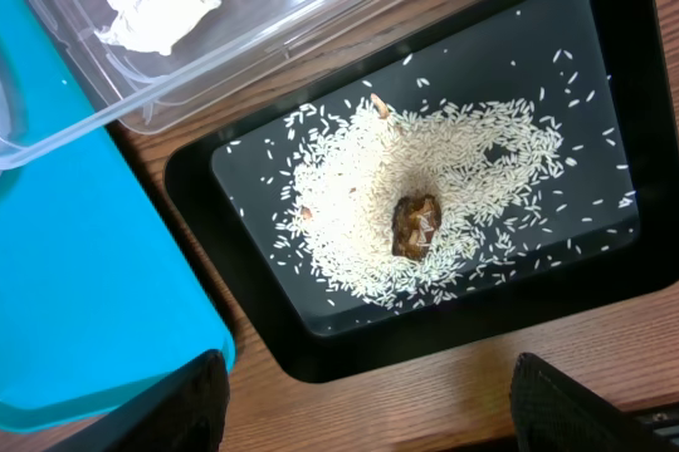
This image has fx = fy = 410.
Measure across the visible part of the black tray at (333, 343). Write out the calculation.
True size ≈ 27.8 cm
Edges: (205, 248), (673, 116)
Apparent size = √((673 − 205)² + (248 − 116)²) = 486 px
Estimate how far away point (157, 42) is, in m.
0.217
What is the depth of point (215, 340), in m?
0.341
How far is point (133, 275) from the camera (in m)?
0.322
